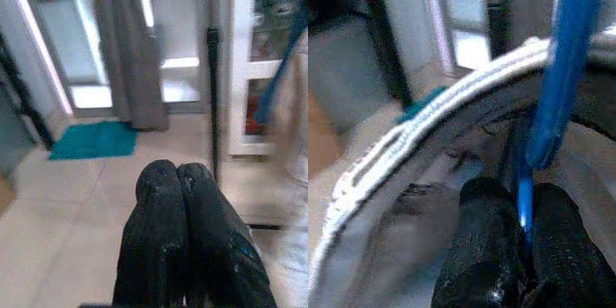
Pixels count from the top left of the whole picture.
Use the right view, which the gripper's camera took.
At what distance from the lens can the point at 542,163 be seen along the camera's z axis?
0.275ft

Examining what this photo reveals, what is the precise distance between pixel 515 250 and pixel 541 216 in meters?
0.014

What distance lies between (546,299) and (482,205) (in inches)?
0.96

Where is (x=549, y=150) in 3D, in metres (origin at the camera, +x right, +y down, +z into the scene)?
(0.020, -0.001, 0.080)

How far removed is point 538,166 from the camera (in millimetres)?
85

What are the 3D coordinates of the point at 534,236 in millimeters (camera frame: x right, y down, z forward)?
(16, 17, 73)

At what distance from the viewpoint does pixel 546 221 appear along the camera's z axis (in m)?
0.074

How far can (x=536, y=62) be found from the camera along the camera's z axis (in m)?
0.075

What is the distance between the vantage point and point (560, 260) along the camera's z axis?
0.209 feet

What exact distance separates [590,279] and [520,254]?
0.55 inches

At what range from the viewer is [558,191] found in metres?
0.083

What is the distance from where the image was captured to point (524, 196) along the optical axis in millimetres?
81

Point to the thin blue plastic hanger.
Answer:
[563, 60]

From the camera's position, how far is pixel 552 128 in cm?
7.5
